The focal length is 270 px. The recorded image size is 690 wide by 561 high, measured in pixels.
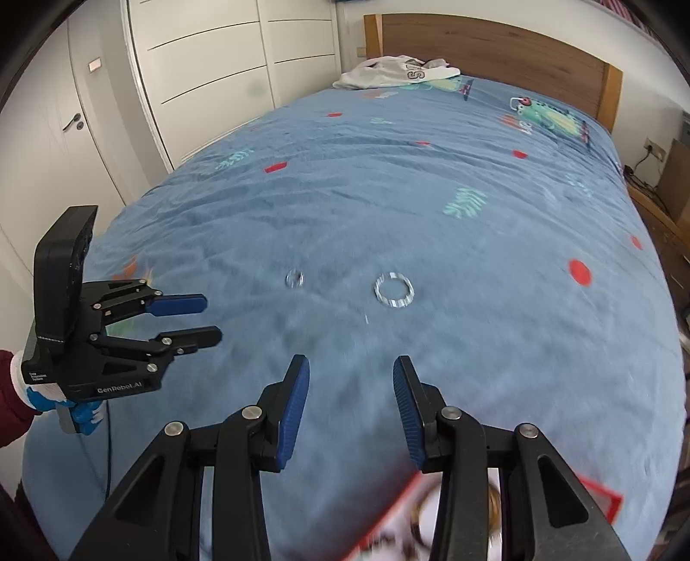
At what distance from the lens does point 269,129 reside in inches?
26.26

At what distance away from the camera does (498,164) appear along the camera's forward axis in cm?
44.7

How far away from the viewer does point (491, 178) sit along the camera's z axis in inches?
16.04

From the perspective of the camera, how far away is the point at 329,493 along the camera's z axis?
0.160 m

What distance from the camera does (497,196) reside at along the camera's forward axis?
372 millimetres

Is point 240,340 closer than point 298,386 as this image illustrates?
No

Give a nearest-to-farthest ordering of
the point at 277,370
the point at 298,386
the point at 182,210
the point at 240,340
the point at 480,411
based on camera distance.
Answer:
the point at 298,386
the point at 480,411
the point at 277,370
the point at 240,340
the point at 182,210

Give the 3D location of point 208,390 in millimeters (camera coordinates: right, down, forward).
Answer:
(-141, 95, 223)

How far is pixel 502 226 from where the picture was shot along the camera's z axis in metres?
0.326

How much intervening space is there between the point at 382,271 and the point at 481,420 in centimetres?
18.0

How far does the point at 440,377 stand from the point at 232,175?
0.528 metres

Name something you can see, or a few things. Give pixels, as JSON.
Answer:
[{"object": "red box", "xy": [600, 496]}, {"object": "ring", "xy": [294, 278]}, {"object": "bangle", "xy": [393, 290]}]

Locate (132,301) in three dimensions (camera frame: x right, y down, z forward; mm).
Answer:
(-187, 6, 170)

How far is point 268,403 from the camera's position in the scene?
84 millimetres

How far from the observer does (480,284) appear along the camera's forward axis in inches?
10.52

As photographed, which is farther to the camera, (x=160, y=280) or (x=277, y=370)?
(x=160, y=280)

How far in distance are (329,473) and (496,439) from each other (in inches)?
6.02

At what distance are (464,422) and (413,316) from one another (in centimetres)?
18.1
